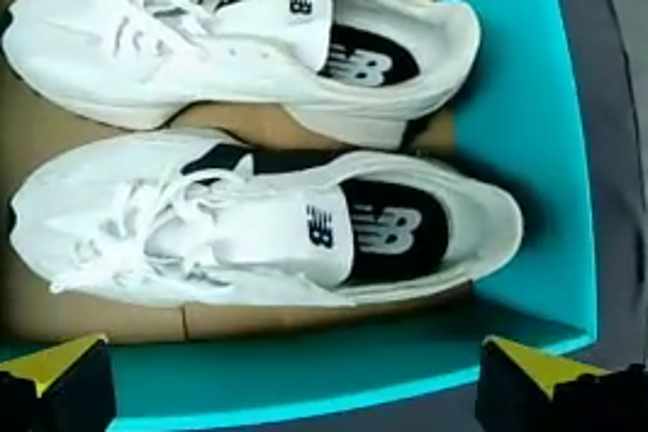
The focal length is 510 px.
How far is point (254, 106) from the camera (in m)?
0.351
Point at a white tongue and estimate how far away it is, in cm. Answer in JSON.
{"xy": [291, 15], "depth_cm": 25.6}
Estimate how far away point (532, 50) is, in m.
0.271
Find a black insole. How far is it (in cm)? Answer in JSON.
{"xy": [398, 218], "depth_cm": 30.8}
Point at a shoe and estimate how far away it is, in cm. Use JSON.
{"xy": [159, 218], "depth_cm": 24.4}
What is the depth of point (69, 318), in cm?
31.5
